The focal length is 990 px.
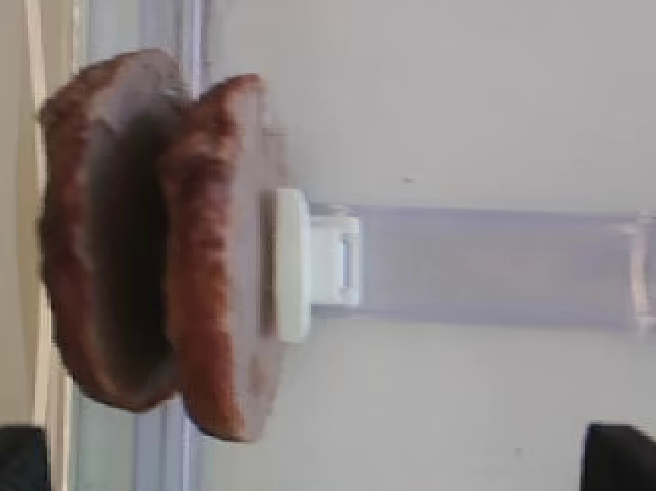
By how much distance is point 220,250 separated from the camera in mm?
204

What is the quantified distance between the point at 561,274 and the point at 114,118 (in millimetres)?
139

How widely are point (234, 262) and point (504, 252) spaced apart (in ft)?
0.35

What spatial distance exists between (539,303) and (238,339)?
109mm

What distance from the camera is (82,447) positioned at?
0.999 ft

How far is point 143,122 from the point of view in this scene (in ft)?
0.77

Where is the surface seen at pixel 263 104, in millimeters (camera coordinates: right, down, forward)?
(-16, -34, 242)

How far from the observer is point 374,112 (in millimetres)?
295

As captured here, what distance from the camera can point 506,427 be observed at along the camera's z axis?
291 millimetres

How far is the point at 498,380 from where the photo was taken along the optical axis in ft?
0.96

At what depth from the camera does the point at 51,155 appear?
0.21 metres

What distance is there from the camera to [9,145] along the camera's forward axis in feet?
1.01

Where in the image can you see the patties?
(157,248)

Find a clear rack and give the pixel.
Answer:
[506, 270]

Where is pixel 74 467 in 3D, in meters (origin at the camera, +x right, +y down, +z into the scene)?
(-0.079, 0.069, 0.304)

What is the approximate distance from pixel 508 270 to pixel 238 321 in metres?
0.10
